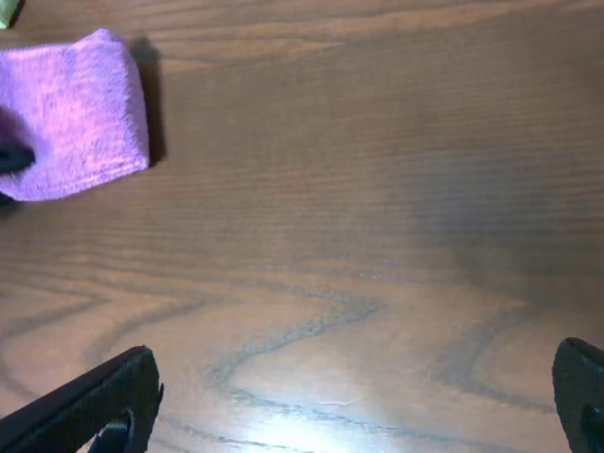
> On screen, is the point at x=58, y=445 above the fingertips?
No.
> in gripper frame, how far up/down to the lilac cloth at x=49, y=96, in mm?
It's 34 mm up.
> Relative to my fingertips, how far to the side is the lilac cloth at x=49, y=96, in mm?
My estimate is 221 mm left.
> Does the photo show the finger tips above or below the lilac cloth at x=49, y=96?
The finger tips appear below the lilac cloth at x=49, y=96 in the photo.
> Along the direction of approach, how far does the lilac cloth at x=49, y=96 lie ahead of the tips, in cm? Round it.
About 24 cm along the axis.
